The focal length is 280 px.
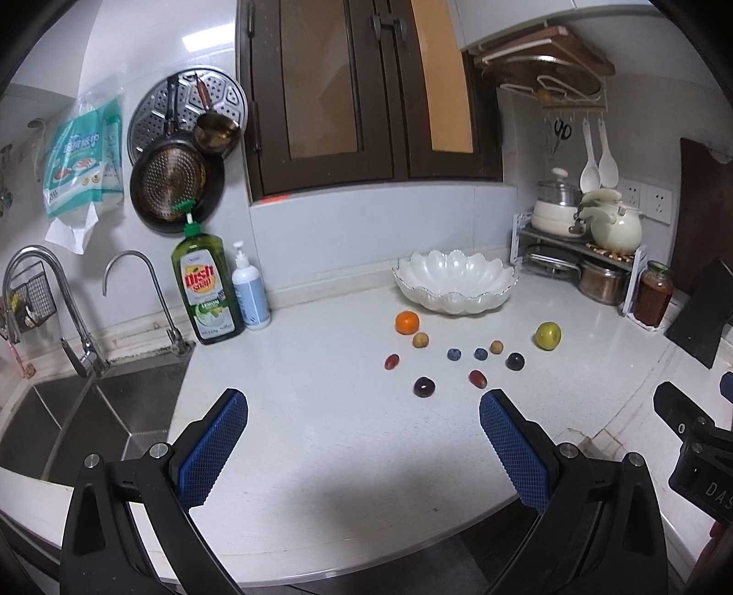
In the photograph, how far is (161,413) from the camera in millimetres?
364

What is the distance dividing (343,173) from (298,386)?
1.695 feet

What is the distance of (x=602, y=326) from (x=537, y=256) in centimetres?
27.4

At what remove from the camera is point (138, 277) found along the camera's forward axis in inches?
20.32

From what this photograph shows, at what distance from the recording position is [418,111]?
24.18 inches

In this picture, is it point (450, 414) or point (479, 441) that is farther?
point (450, 414)

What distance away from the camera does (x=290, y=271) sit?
64.6cm

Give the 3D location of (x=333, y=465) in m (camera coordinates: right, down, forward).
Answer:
(-0.034, 0.175, 0.284)

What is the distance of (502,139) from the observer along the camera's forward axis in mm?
702

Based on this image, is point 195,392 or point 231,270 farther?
point 231,270

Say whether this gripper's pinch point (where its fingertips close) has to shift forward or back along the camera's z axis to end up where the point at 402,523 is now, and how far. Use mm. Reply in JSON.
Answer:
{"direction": "forward", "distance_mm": 83}

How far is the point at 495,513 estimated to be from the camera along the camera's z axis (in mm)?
211

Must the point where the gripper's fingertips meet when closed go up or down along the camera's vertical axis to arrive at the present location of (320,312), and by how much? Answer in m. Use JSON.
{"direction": "up", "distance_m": 0.032}

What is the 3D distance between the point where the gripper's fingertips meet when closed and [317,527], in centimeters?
20.1

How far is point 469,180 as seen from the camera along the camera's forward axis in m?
0.75

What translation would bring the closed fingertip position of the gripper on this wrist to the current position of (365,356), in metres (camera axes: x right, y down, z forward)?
(0.004, 0.041, 0.337)

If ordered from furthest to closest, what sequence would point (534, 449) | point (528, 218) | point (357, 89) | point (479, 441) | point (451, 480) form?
point (528, 218) → point (357, 89) → point (479, 441) → point (451, 480) → point (534, 449)

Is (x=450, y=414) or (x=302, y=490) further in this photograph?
(x=450, y=414)

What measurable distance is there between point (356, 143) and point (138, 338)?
2.487 ft

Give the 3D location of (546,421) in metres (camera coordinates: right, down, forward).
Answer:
(0.239, 0.144, 0.290)

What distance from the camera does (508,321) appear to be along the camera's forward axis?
515 millimetres

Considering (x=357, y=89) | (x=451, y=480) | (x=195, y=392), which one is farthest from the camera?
(x=357, y=89)

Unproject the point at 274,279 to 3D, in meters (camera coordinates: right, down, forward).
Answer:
(-0.211, -0.075, 0.642)

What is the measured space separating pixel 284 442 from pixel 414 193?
2.007ft

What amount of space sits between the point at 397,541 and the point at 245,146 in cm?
75.6

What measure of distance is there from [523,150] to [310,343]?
2.773ft

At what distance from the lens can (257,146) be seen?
0.54 meters
